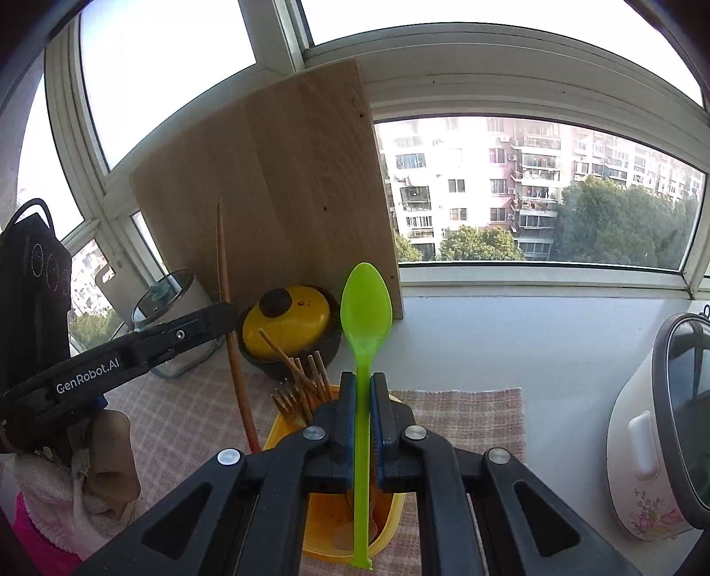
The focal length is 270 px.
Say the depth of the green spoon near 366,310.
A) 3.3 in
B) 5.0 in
B
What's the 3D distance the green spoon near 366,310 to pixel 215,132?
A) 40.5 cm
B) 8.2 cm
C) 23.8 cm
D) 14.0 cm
A
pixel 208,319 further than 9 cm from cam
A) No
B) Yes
B
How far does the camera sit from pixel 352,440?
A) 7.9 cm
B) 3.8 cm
A
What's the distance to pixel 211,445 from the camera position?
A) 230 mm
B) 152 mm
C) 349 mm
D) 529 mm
C
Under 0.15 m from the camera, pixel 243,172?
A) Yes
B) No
B
